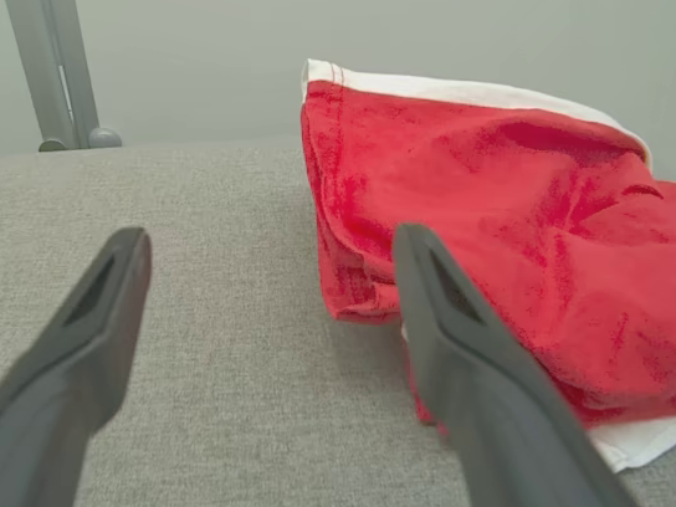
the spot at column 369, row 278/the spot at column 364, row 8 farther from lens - The spot at column 364, row 8.
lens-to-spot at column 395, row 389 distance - 25.0 cm.
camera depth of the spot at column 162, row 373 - 24.4 cm.
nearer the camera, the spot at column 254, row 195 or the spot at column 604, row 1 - The spot at column 254, row 195.
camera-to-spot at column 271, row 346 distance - 26.0 cm.
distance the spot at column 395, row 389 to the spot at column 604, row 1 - 56.8 cm.
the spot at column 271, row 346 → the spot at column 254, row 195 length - 11.8 cm.
